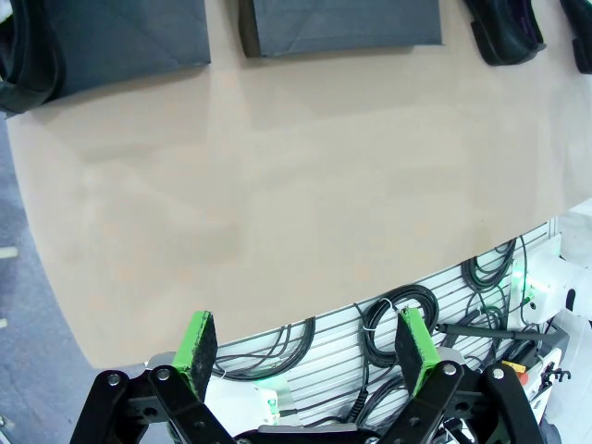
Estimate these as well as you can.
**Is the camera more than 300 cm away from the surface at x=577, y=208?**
No.

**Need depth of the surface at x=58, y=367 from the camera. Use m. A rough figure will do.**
About 1.17 m from the camera.

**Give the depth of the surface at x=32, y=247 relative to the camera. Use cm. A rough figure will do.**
About 105 cm.

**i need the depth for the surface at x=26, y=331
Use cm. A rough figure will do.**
It's 110 cm away.

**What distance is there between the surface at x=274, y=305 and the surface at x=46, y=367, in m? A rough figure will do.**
1.48 m

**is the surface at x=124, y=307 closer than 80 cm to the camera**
Yes.

